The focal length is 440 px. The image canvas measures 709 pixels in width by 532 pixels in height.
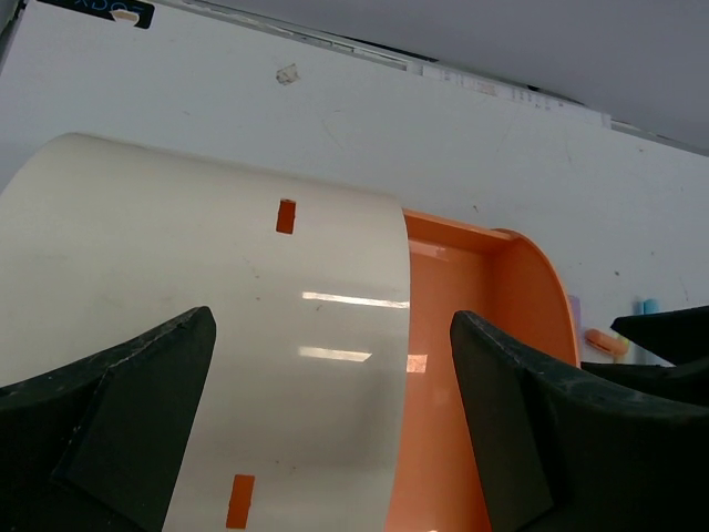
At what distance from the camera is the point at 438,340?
264 millimetres

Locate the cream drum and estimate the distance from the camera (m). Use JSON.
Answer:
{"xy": [222, 311], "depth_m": 0.165}

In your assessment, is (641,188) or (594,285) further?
(641,188)

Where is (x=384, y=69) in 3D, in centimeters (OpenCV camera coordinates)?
(4.8, -24.9, 53.7)

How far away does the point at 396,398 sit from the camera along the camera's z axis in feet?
0.56

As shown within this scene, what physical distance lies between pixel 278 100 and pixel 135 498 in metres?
0.46

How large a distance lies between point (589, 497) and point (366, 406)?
0.10 m

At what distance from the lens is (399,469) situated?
236 millimetres

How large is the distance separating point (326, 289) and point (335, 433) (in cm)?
5.6

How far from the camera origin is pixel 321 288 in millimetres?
177

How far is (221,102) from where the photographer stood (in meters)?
0.47

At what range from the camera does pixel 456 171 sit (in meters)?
0.52

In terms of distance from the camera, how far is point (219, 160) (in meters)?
0.45

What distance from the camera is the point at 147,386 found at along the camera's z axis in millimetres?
102

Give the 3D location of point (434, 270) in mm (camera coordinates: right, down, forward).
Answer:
(57, 1, 278)

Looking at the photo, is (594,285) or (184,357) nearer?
(184,357)

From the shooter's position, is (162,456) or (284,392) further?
(284,392)

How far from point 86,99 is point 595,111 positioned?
0.66m
